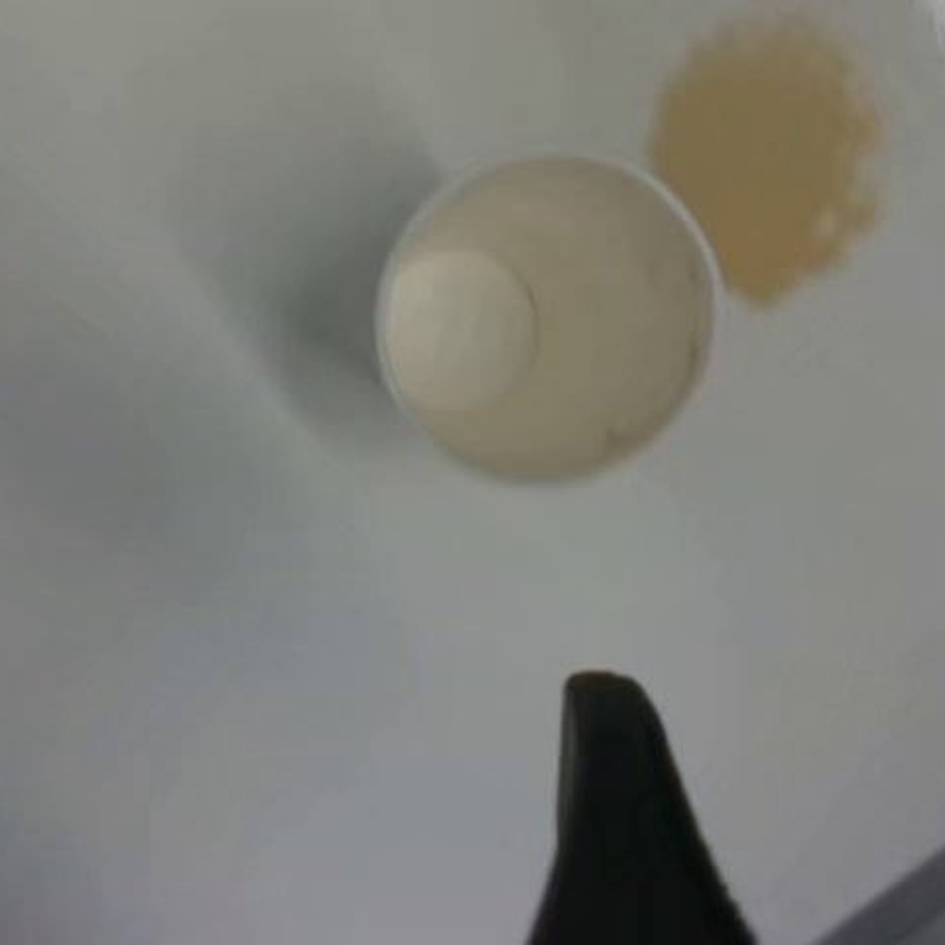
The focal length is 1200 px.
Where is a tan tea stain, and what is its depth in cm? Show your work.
Location: (768, 158)
Endpoints: (705, 41), (842, 258)
Apparent span = √((842 − 705)² + (258 − 41)²) = 257 px
True span ≈ 9.4 cm
Distance = focal length × true span / apparent span = 1200 × 9.4 / 257 = 43.9 cm
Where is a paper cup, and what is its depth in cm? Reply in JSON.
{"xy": [546, 319], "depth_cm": 42.3}
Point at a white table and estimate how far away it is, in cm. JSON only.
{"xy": [36, 591], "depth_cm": 41.3}
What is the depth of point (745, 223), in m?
0.446
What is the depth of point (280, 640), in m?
0.429
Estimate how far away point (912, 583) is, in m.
0.466
